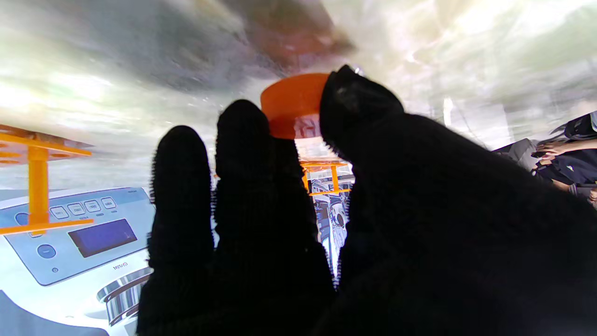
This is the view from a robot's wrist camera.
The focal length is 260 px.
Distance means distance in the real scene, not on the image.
How far off is the spot at x=329, y=158 from the spot at x=166, y=69? Tell me briefly.
Around 318 mm, point to point.
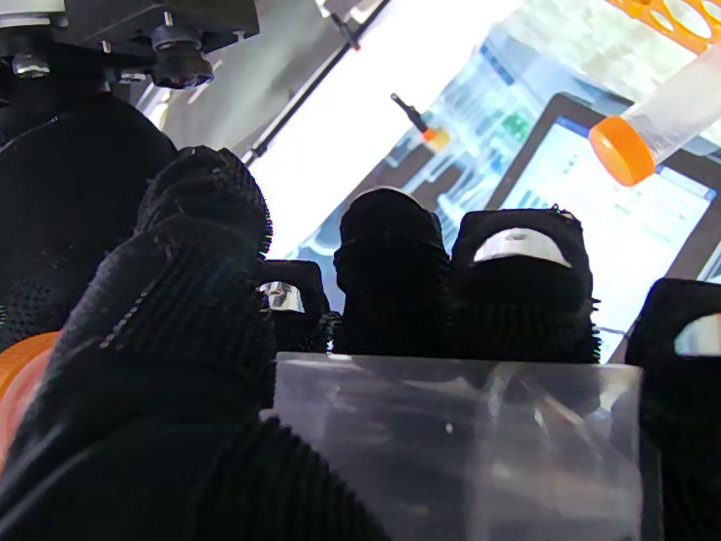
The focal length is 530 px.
How far off is the spot at x=298, y=176 from the spot at x=717, y=64? Tell me briefly.
Around 1143 mm, point to point.
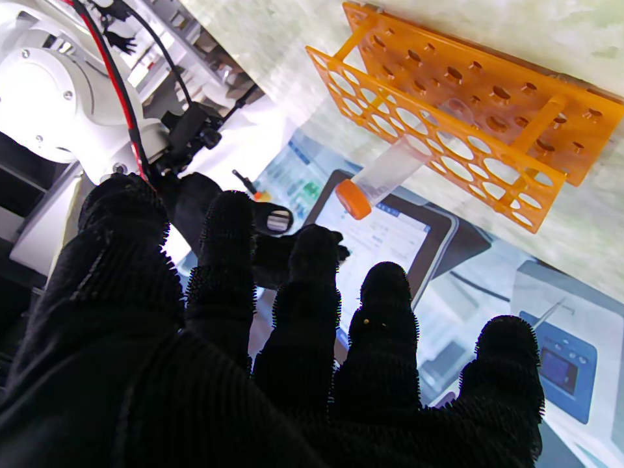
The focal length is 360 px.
How far off is the spot at x=128, y=161 from the capped tube at pixel x=375, y=182? Tell me briefly.
Around 204 mm, point to point.
